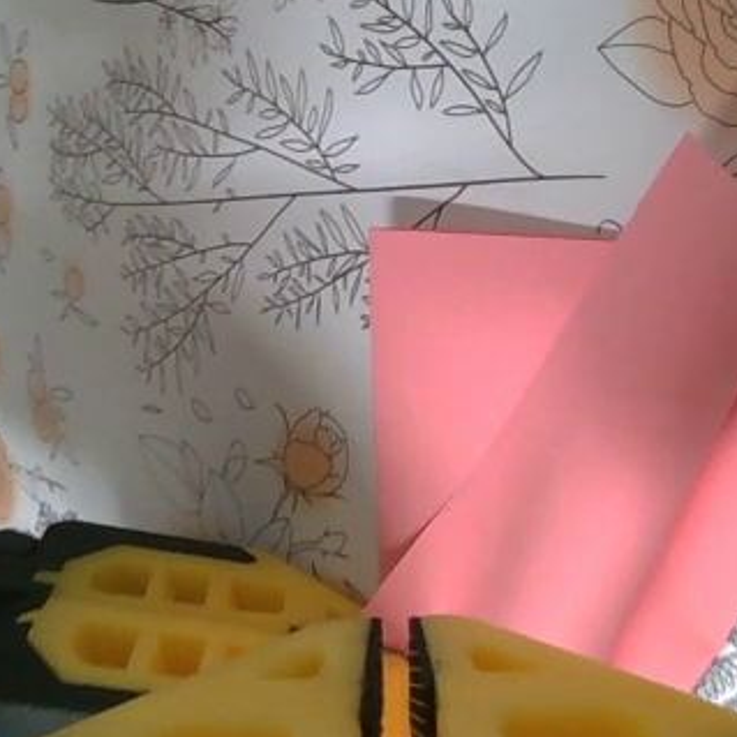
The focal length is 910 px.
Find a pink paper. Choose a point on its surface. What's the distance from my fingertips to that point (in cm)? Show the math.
Where the fingertips would meet: at (397, 657), depth ≈ 9.3 cm
Pink paper: at (551, 534), depth ≈ 13.4 cm
Ahead = object depth − fingertip depth = 13.4 − 9.3 = 4.1 cm
Right of the fingertips ≈ 2.3 cm
Down from the fingertips ≈ -0.3 cm
Total distance = √(ahead² + right² + down²) = √(4.1² + 2.3² + (-0.3)²) = 4.7 cm
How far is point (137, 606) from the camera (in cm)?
15.1
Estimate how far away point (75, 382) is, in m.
0.233
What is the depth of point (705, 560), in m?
0.121
